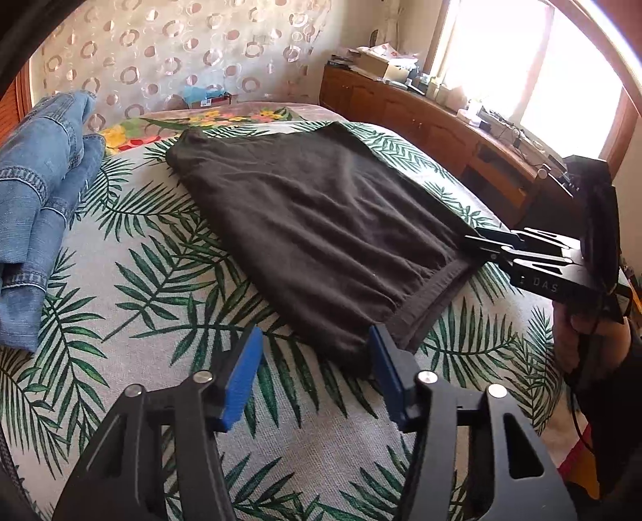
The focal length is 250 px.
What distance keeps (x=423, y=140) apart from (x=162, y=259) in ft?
4.823

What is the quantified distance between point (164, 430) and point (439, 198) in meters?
0.333

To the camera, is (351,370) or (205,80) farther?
(205,80)

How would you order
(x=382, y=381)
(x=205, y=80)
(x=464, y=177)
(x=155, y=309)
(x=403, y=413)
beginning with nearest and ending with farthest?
(x=403, y=413), (x=382, y=381), (x=155, y=309), (x=464, y=177), (x=205, y=80)

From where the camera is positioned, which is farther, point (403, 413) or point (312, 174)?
point (312, 174)

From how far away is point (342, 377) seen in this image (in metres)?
0.123

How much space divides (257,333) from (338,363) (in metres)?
0.048

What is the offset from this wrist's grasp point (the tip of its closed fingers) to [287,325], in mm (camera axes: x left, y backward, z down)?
(16, -6, -5)

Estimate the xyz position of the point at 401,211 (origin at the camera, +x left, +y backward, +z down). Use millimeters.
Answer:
(-78, -215, -55)

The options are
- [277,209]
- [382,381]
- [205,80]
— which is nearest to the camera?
[382,381]

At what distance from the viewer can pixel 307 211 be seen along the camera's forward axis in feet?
0.602

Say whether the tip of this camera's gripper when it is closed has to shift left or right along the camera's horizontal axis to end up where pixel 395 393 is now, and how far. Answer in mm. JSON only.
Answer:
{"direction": "right", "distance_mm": 27}

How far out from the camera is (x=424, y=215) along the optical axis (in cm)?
21.6

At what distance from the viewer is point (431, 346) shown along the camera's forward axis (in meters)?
0.143

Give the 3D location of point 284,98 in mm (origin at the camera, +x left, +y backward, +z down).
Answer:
(252, -1660, -1405)

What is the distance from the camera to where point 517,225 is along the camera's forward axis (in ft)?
1.989

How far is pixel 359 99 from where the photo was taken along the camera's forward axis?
1461 millimetres

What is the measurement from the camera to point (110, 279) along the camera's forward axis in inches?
4.99

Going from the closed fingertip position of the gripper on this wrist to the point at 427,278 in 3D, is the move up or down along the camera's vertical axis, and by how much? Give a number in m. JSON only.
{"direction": "up", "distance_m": 0.030}

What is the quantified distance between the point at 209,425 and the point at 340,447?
0.072 meters

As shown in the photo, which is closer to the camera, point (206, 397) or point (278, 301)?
point (206, 397)

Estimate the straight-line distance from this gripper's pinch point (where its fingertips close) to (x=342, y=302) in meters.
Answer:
0.025

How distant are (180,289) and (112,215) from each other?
0.115m

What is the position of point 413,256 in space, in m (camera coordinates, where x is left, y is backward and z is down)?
(-0.076, -0.181, -0.011)

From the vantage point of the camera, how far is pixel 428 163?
33.2 centimetres

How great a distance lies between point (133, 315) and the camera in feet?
0.388

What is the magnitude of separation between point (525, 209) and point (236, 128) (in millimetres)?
815
